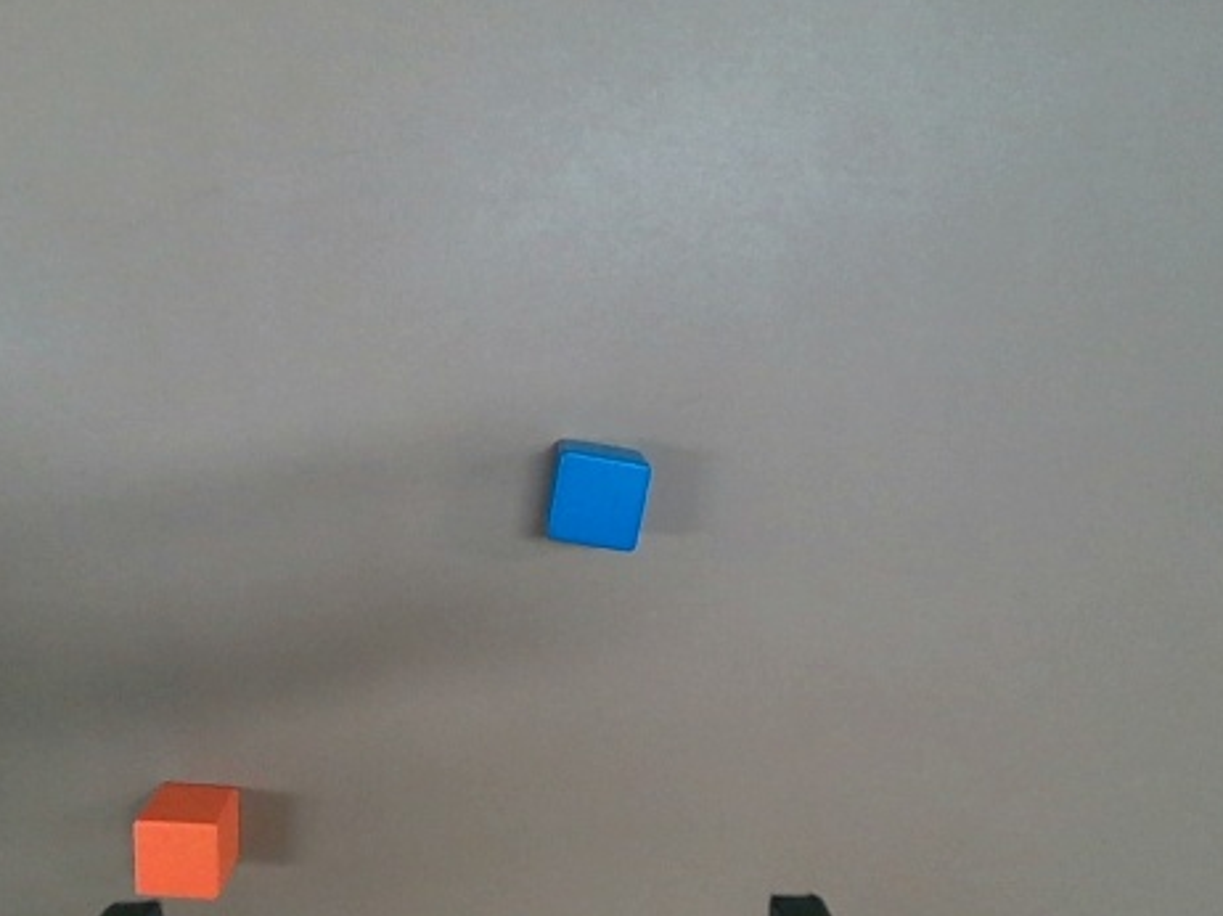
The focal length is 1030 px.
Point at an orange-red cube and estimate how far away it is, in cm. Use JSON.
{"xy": [191, 822], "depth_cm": 60.5}
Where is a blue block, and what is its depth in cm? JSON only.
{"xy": [596, 509], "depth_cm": 55.8}
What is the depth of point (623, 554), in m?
0.61
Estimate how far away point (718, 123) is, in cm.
55.5
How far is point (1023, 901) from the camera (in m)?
0.67
